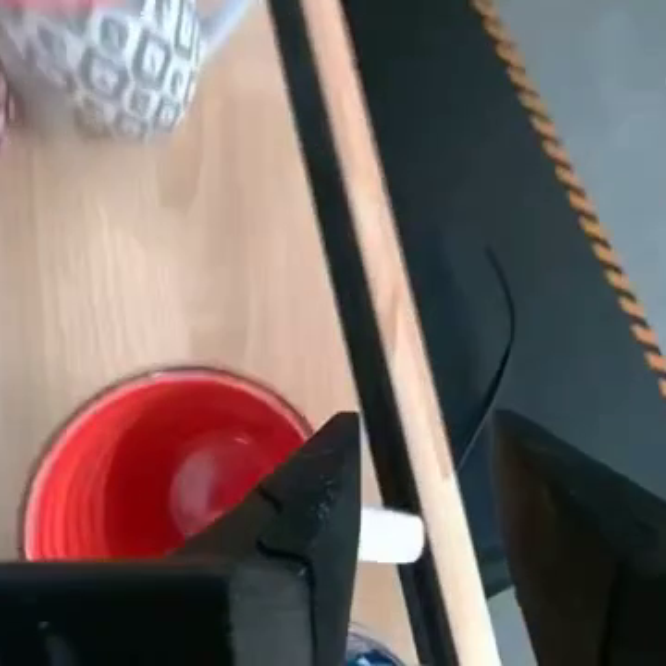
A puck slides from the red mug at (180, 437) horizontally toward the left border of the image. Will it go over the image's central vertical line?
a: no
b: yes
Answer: a
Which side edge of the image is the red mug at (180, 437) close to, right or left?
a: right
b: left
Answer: b
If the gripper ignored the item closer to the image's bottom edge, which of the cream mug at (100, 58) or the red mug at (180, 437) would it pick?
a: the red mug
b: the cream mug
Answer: b
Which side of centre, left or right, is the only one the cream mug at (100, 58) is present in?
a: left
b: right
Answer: a
